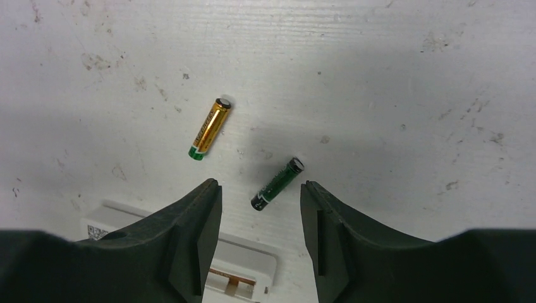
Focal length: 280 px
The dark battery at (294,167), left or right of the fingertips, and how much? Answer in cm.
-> Right 2.0 centimetres.
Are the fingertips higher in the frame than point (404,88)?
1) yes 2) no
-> 2
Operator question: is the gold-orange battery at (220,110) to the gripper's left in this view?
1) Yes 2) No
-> 1
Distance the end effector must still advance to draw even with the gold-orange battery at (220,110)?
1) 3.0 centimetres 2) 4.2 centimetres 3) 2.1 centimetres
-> 2
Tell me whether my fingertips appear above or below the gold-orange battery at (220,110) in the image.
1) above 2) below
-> 2
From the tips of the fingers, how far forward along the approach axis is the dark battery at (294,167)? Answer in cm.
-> 1.7 centimetres.
